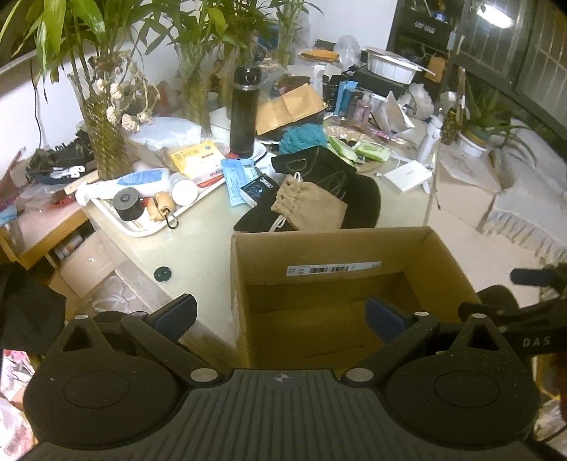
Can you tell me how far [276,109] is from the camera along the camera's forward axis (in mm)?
661

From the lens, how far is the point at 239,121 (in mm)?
584

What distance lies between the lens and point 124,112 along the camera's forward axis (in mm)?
280

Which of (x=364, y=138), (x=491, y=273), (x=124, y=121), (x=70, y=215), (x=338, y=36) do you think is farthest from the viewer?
(x=338, y=36)

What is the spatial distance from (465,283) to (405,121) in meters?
0.71

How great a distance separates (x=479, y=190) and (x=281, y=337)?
1.44m

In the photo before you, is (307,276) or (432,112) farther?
(432,112)

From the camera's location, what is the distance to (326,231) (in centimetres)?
28.2

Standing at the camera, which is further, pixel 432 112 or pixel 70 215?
pixel 432 112

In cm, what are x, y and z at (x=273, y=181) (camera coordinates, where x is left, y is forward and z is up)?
(1.6, 54.1, 11.4)

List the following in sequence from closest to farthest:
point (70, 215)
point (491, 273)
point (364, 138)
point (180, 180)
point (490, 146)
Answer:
1. point (180, 180)
2. point (70, 215)
3. point (364, 138)
4. point (491, 273)
5. point (490, 146)

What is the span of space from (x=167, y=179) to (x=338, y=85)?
2.379ft

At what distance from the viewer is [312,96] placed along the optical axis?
0.66m

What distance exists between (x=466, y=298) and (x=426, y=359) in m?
0.26

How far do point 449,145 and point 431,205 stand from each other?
1122 millimetres

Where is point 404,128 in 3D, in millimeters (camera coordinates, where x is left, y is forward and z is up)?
(-431, 785, 371)

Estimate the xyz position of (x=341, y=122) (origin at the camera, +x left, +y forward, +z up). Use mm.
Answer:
(-210, 829, 388)

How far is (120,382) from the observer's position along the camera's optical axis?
0.05 m

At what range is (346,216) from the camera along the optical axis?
45.6 centimetres

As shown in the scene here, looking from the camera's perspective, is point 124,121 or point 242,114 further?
point 242,114

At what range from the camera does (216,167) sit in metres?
0.57

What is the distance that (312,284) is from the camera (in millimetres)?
336

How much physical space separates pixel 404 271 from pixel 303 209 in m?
0.18
